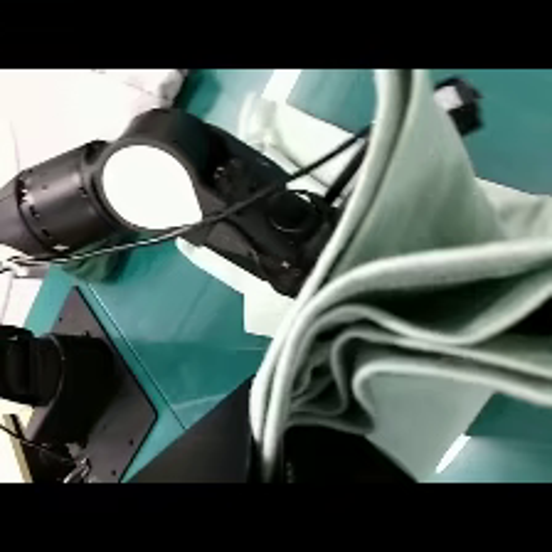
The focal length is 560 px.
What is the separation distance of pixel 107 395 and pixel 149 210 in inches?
16.85

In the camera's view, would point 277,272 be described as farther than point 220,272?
No

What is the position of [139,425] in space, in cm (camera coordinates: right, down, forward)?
(-12.2, 14.3, 68.3)

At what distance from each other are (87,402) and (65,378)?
1.96 inches

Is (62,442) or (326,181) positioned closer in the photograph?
(326,181)

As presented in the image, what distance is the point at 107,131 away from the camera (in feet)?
2.54

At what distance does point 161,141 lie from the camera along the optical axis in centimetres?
33.5

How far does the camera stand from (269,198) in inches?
13.92

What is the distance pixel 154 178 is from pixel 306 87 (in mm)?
263

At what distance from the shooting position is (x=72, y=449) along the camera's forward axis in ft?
2.55

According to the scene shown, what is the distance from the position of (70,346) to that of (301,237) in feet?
1.49

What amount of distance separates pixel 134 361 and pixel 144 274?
11.0 cm

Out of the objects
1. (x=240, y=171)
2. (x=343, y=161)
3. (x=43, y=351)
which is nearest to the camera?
(x=240, y=171)

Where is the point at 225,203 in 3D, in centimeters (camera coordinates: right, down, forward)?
(-0.9, -6.4, 34.7)

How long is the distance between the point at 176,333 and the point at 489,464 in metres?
0.37

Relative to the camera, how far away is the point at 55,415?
2.326 ft

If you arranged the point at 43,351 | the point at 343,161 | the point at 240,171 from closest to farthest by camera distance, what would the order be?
the point at 240,171 → the point at 343,161 → the point at 43,351

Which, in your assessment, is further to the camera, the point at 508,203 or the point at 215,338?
the point at 215,338

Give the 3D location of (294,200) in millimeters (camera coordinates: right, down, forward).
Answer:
(35, -67, 359)

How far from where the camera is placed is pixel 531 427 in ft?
1.25

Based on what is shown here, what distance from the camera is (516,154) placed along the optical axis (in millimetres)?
401

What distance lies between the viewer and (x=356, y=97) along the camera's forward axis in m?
0.51

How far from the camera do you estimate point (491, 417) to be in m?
0.40
